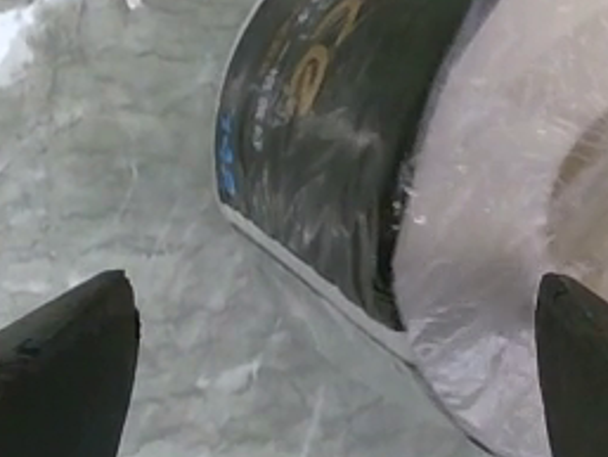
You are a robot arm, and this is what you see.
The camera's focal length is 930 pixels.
closest between the point at <417, 332> and the point at <13, 304>	the point at <417, 332>
sensor-to-point at <379, 86> distance	0.148 meters
the point at <223, 84> distance from lens	0.225 meters
the point at <429, 275> camera range	0.141 meters
camera-to-point at <79, 304> distance	0.130 meters
the point at <538, 408> z distance from camera	0.155 meters
